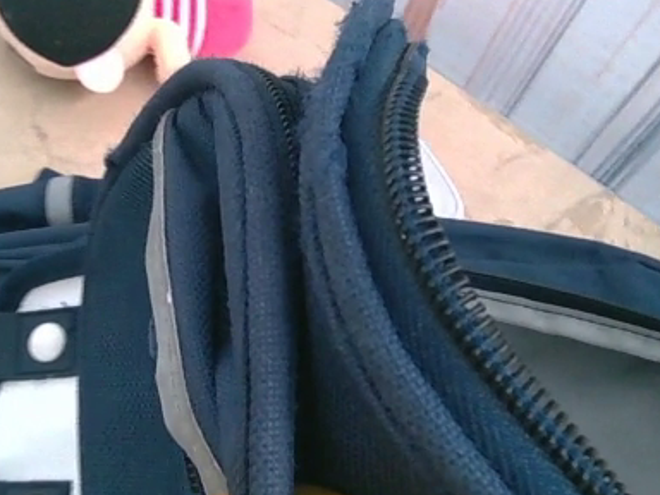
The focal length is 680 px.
In this image, the depth of pixel (514,427) is roughly 7.4 cm.
Comparing how far pixel (506,42) and pixel (270,428) are from the camera, the nearer is pixel (270,428).
Looking through the camera, pixel (389,327) is about 7.3 cm away.
Pixel (366,492) lies at roughly 7.9 cm from the camera.
In camera coordinates, pixel (212,18) has a depth of 45.8 cm.
From pixel (389,327) to pixel (506,42) it is 58.8 cm.
